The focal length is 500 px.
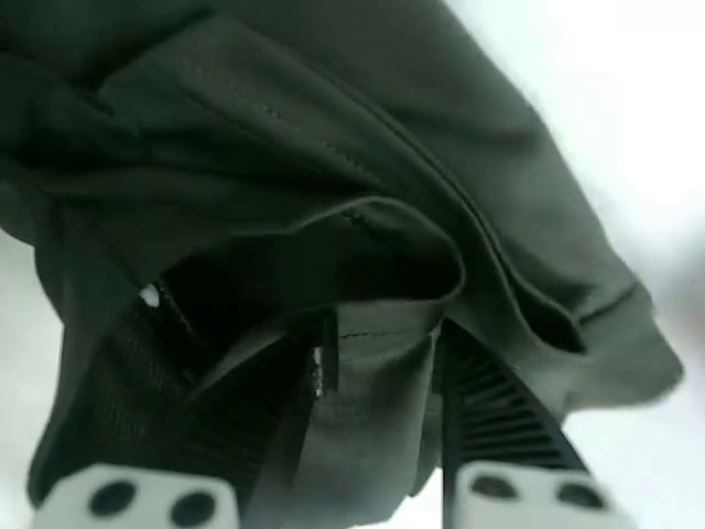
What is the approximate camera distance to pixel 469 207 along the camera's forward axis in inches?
4.76

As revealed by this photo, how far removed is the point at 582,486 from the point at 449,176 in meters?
0.071

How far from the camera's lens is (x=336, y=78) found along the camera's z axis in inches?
4.44

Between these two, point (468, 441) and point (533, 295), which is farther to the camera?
point (533, 295)

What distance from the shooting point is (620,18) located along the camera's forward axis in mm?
107

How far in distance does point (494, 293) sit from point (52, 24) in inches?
4.87

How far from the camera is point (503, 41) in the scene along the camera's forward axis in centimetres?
11.1

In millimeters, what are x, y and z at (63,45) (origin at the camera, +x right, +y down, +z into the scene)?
(-70, -51, 115)

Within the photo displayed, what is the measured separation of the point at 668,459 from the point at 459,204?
12.1 cm

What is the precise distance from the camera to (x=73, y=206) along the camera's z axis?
0.125m

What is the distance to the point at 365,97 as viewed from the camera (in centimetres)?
11.4

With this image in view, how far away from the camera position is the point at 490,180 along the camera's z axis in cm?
12.0

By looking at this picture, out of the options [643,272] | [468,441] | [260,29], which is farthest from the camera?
[643,272]

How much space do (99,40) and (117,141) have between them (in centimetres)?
2.3

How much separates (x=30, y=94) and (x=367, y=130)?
0.270 ft

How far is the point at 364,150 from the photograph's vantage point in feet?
0.387

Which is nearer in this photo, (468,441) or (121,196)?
(468,441)

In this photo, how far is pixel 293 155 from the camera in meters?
0.120

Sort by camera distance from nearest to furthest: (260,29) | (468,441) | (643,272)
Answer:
(468,441), (260,29), (643,272)

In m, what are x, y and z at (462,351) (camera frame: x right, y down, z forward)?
(0.023, 0.020, 0.117)

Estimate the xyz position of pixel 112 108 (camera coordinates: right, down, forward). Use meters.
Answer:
(-0.060, -0.037, 0.119)

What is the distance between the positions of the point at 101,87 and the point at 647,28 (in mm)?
123
